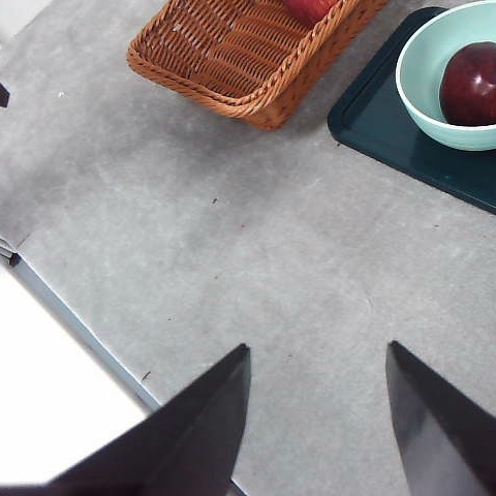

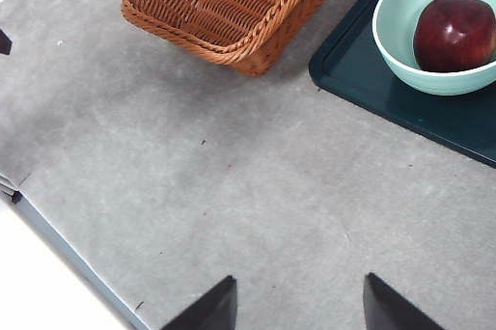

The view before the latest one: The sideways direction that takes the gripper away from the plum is left.
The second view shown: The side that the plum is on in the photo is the right.
